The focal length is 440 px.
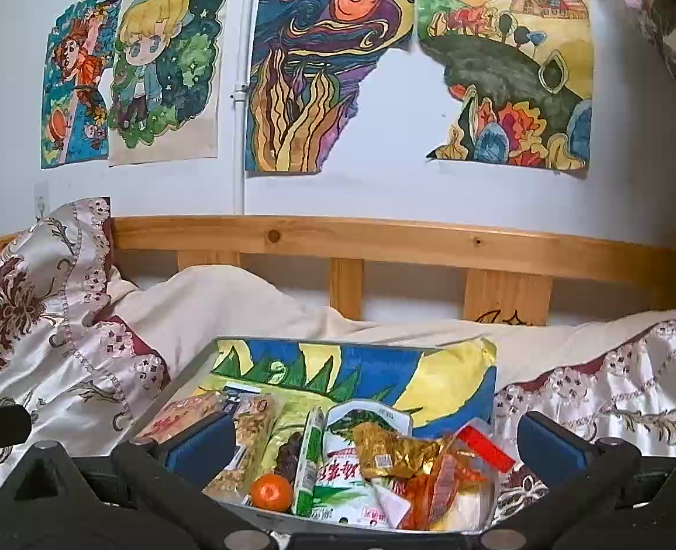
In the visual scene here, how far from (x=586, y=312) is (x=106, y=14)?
103.6 cm

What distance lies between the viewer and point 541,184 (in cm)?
57.2

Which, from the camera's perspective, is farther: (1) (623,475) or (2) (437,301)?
(2) (437,301)

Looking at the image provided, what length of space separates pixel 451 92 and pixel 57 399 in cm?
64.4

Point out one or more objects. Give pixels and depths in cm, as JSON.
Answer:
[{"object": "white-green packet", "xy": [350, 468], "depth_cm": 34.9}, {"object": "tray", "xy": [254, 512], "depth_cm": 30.4}, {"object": "green stick pack", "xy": [309, 461], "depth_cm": 36.1}]

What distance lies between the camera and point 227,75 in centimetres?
66.0

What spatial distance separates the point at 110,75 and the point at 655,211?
992 mm

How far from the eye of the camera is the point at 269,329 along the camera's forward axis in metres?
0.59

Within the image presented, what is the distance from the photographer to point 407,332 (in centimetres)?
54.7

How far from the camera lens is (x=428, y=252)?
1.876 ft

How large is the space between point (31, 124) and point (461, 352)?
104.6 cm

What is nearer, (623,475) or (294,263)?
(623,475)

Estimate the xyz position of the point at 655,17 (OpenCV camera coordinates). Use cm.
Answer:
(36.2, -32.0, 34.7)

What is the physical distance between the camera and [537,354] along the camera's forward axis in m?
0.46

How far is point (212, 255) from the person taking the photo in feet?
2.19

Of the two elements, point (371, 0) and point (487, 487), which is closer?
point (487, 487)

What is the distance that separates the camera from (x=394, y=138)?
0.62 m

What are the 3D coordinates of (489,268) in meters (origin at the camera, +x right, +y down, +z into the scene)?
(0.199, -0.010, 0.553)
